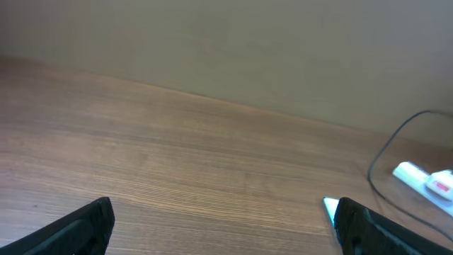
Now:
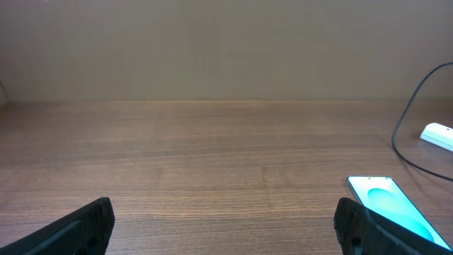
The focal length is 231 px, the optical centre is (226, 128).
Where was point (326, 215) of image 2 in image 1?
[298, 230]
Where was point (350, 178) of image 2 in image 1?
[326, 199]
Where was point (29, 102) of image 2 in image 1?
[12, 57]
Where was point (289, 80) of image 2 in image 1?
[283, 94]
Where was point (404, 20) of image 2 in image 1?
[399, 62]
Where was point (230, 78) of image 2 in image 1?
[228, 79]
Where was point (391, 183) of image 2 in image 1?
hidden
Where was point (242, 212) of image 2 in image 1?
[219, 213]
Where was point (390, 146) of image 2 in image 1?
[365, 176]
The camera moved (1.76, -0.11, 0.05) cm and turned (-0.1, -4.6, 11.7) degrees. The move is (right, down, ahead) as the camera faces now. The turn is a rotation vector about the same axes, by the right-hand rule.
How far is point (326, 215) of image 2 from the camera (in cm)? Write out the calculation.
Same point in image 1: (298, 230)
Lens distortion: small
Without the rotation = (298, 230) rotated by (0.1, 4.6, -11.7) degrees = (339, 214)
Disparity in x = 339 - 326 = 13 px
Pixels from centre = 339 - 226 = 113 px
Depth = (focal length × move right - pixels from centre × move ahead) / disparity = (231 × 1.76 - 113 × 0.05) / 13 = (406.56 - 5.65) / 13 = 400.91 / 13 = 30.8 cm
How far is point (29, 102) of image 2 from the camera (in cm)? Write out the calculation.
Same point in image 1: (12, 57)
Lens distortion: small
Without the rotation = (12, 57) rotated by (0.1, 4.6, -11.7) degrees = (35, 101)
Disparity in x = 35 - 29 = 6 px, too small to triangulate
Estimated depth ≈ 61.7 cm
